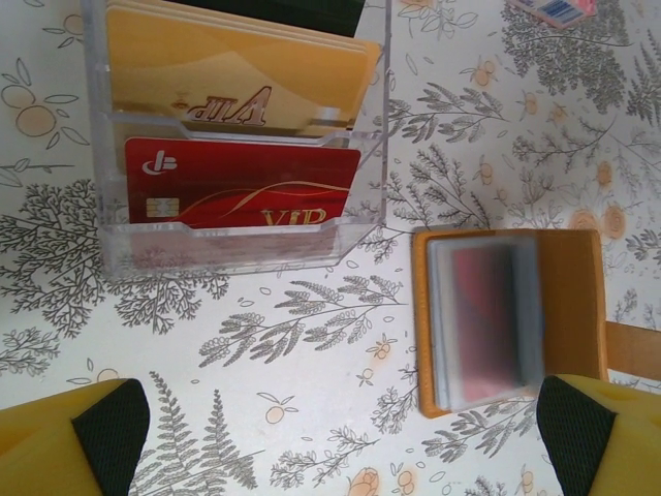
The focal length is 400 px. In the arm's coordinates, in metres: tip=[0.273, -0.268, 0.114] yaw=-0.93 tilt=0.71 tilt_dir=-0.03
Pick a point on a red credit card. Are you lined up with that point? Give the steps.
Red credit card: at (205, 185)
Going straight down, the gripper lands at: (237, 341)
Error right in the image ~ -0.022 m
Error up in the image ~ 0.061 m
Image right, in the arm's axes = (cos(yaw), sin(yaw)) = (cos(-0.93), sin(-0.93)) = (0.598, -0.802)
Image up, in the arm's axes = (-sin(yaw), cos(yaw)) = (0.802, 0.598)
Move = error right * image right + error up * image up = -0.022 * (0.598, -0.802) + 0.061 * (0.802, 0.598) = (0.036, 0.054) m
Target = tip + move = (0.273, -0.268) + (0.036, 0.054) = (0.309, -0.214) m
Distance to move = sqrt(0.036**2 + 0.054**2) = 0.065 m
Lined up (within 0.02 m)? 0.065 >= 0.02, so no
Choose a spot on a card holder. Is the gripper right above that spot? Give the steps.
Card holder: at (143, 41)
Going straight down, the gripper lands at: (237, 341)
Error right in the image ~ -0.044 m
Error up in the image ~ 0.099 m
Image right, in the arm's axes = (cos(yaw), sin(yaw)) = (cos(-0.93), sin(-0.93)) = (0.598, -0.802)
Image up, in the arm's axes = (-sin(yaw), cos(yaw)) = (0.802, 0.598)
Move = error right * image right + error up * image up = -0.044 * (0.598, -0.802) + 0.099 * (0.802, 0.598) = (0.053, 0.094) m
Target = tip + move = (0.273, -0.268) + (0.053, 0.094) = (0.326, -0.174) m
Distance to move = sqrt(0.053**2 + 0.094**2) = 0.108 m
Lined up (within 0.02 m)? 0.108 >= 0.02, so no
